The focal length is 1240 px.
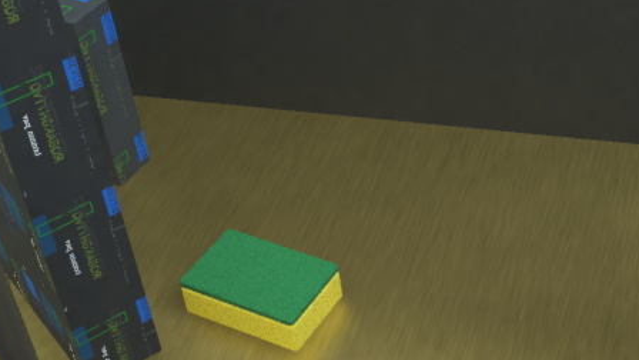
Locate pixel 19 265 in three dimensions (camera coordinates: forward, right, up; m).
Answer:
(0.894, -0.212, -0.060)

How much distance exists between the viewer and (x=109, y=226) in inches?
31.78

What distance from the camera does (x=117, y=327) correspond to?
0.853m

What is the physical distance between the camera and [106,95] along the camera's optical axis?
3.265 ft

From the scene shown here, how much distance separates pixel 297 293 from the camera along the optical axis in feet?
2.855

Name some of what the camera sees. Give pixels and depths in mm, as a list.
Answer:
- sponge (261, 289): 878 mm

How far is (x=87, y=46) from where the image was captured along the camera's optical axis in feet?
3.157

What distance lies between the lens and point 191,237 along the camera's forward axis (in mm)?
980

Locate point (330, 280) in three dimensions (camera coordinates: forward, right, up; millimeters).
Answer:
(883, 8, -71)

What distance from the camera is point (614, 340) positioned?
2.759ft

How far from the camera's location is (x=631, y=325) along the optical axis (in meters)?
0.850
